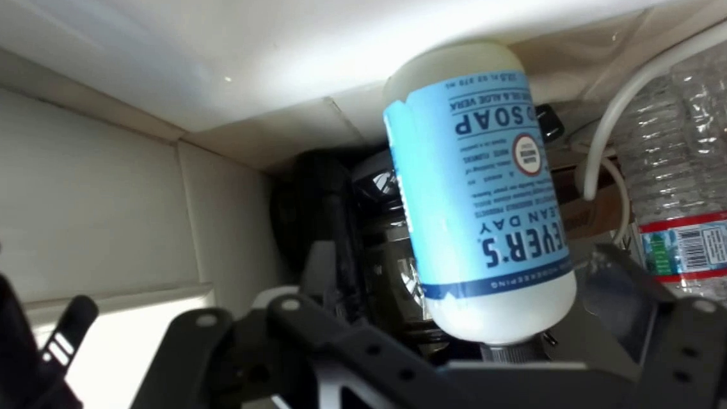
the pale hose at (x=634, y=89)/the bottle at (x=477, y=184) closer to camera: the bottle
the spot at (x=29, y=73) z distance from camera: 15.8 cm
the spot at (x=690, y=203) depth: 29.6 cm
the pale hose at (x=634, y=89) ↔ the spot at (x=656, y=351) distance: 24.1 cm
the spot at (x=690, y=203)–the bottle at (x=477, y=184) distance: 19.8 cm
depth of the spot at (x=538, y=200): 18.9 cm
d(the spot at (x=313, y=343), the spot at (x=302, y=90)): 14.3 cm
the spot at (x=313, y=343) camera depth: 9.6 cm
